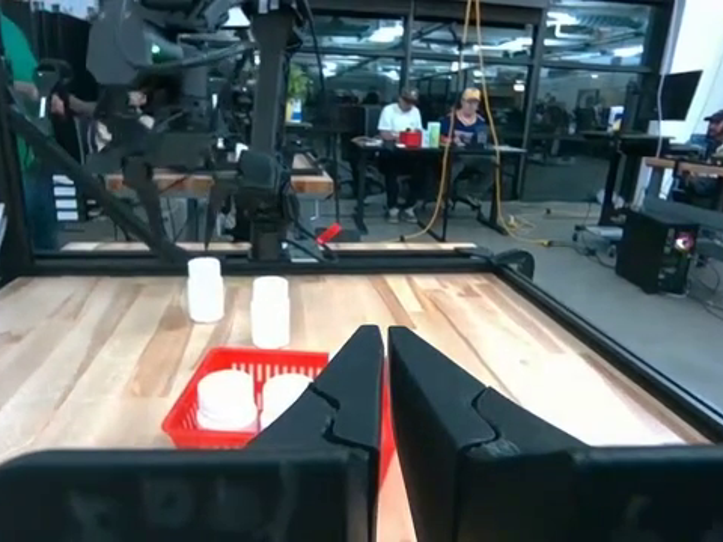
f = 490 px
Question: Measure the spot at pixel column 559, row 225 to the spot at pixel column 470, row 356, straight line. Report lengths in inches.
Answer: Roughly 166 inches in a straight line.

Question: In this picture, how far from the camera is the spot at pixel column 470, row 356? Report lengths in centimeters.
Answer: Roughly 53 centimeters.

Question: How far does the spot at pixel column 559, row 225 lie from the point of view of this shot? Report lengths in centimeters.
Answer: The depth is 439 centimeters.

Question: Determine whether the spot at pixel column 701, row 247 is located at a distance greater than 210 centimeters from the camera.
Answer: Yes.

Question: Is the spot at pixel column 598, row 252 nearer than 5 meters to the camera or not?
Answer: Yes.

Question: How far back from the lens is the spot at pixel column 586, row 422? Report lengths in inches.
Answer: Roughly 17 inches from the viewpoint.

